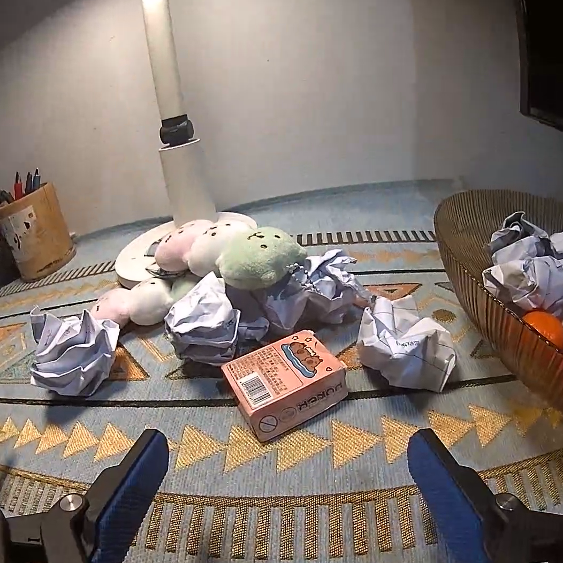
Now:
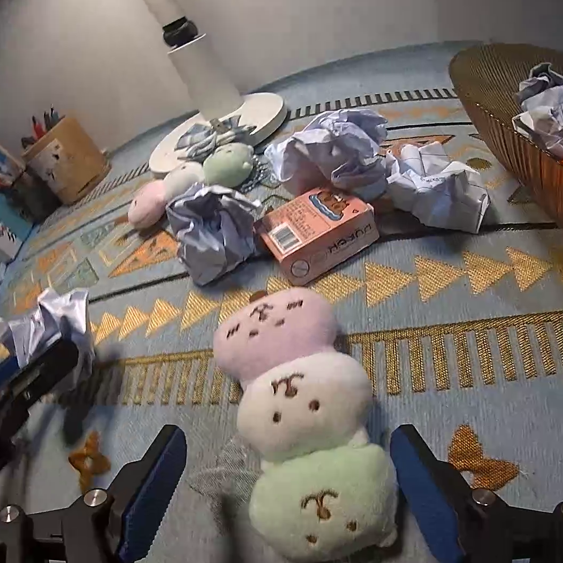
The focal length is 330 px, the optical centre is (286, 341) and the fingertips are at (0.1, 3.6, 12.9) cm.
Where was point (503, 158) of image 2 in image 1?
[471, 314]
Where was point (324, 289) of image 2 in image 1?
[290, 446]
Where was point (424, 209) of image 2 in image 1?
[396, 372]
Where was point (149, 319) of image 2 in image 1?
[98, 444]
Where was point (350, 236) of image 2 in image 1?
[321, 394]
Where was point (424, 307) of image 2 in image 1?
[390, 468]
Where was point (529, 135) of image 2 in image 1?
[496, 288]
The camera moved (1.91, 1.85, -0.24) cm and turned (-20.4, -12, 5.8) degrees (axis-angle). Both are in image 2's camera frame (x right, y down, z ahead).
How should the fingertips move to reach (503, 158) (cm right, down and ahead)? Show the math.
Same point in image 1: (471, 314)
Lens distortion: too large to triangulate
Depth by eye ≈ 11.2 cm
Right of the camera ≈ 10.2 cm
Down from the camera ≈ -8.6 cm
From the fingertips = (right, down, depth) − fingertips = (10.2, -8.6, 11.2) − (0.1, 3.6, 12.9) = (10.1, -12.2, -1.7) cm
Would closing now pinch that exact spot? no
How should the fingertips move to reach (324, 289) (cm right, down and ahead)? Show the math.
Same point in image 1: (290, 446)
Lens distortion: small
Corrected for the turn = (290, 446) rotated by (20.4, 12, -5.8) degrees = (364, 322)
Disparity in x = 364 − 324 = 40 px
Pixels from centre = 364 − 286 = 78 px
Depth = (focal length × move right − pixels from centre × move ahead) ÷ disparity = (330 × 1.91 − 78 × (-0.24)) ÷ 40 = (630.3 − (-18.72)) ÷ 40 = 649.02 ÷ 40 = 16.2 cm
Right of the camera = (x − centre x) × depth ÷ focal length = (324 − 286) × 16.2 ÷ 330 = 1.9 cm
Down from the camera = (y − centre y) × depth ÷ focal length = (289 − 341) × 16.2 ÷ 330 = -2.6 cm
From the fingertips = (right, down, depth) − fingertips = (1.9, -2.6, 16.2) − (0.1, 3.6, 12.9) = (1.8, -6.2, 3.3) cm
Would closing now pinch that exact spot? no
